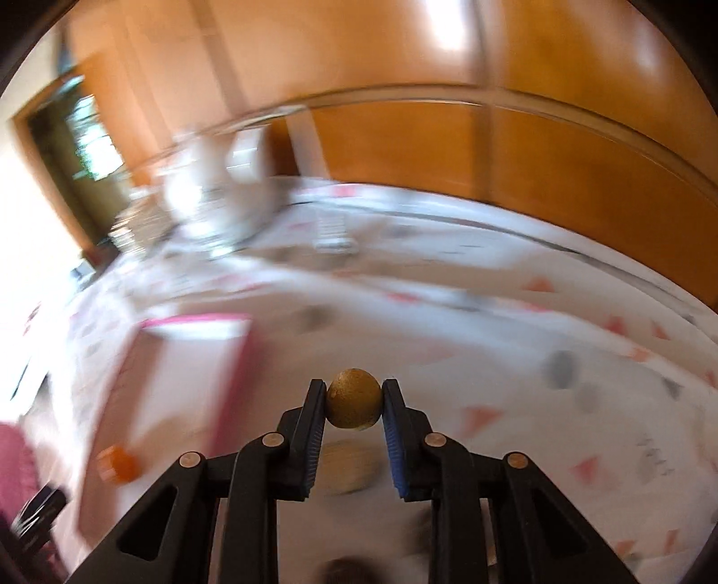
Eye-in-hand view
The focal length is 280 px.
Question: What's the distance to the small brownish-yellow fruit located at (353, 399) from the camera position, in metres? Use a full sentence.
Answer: In camera coordinates, the small brownish-yellow fruit located at (353, 399) has a depth of 0.10 m.

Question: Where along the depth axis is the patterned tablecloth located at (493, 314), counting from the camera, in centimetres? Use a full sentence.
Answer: The patterned tablecloth located at (493, 314) sits 20 cm from the camera.

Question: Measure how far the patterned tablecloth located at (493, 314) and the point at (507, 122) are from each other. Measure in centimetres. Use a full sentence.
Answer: distance from the patterned tablecloth located at (493, 314) to the point at (507, 122) is roughly 19 cm

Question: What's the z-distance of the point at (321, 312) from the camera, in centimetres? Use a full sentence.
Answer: The distance between the lens and the point at (321, 312) is 25 cm.

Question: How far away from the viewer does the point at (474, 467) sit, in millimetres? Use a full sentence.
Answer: The camera is separated from the point at (474, 467) by 60 mm.

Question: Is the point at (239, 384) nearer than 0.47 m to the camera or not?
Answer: Yes

